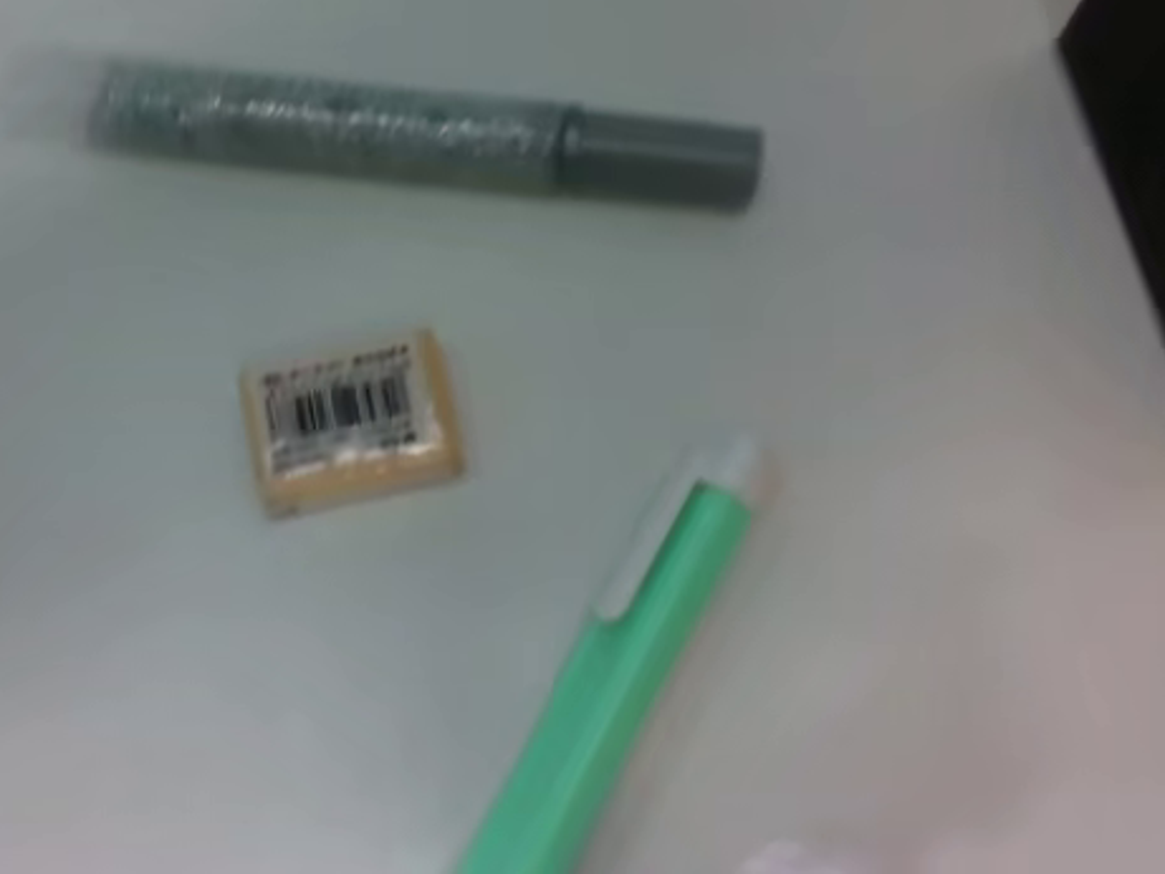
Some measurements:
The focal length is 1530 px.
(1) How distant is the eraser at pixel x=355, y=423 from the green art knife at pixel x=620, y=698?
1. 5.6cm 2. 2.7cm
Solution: 1
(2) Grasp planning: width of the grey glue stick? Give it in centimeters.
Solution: 1.6cm
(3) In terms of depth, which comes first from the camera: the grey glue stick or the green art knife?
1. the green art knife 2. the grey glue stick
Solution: 1
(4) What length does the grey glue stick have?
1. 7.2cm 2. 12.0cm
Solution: 2
